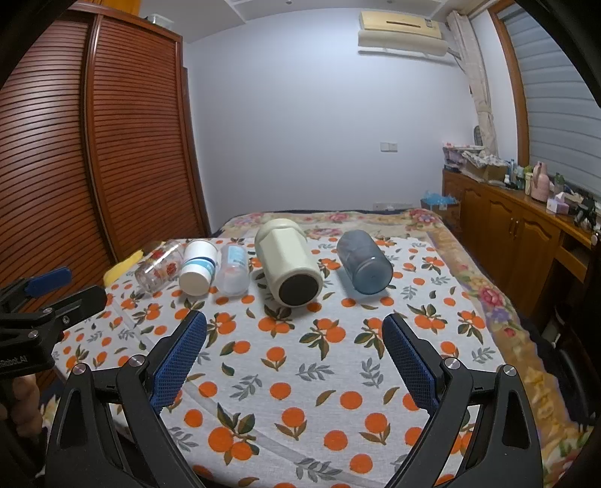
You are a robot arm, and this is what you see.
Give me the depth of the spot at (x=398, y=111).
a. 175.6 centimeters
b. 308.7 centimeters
a
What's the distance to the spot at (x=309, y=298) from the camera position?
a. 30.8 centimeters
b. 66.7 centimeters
a
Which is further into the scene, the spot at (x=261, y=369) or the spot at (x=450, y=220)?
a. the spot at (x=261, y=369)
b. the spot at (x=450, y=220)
b
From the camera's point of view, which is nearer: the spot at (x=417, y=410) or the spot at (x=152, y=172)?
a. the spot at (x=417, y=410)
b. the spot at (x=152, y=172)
a
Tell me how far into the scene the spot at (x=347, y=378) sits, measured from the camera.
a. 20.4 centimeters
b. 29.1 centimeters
a
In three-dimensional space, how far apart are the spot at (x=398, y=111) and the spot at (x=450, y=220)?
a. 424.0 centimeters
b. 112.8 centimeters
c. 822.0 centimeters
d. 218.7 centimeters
b
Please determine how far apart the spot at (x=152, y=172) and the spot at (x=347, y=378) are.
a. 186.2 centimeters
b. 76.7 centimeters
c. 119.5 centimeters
c
